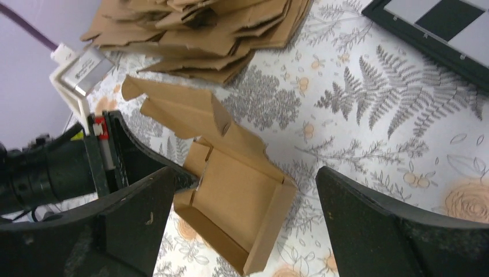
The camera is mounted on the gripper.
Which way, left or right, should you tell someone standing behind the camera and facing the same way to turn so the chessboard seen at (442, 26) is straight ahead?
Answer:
Right
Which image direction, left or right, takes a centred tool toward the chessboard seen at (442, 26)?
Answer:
Right
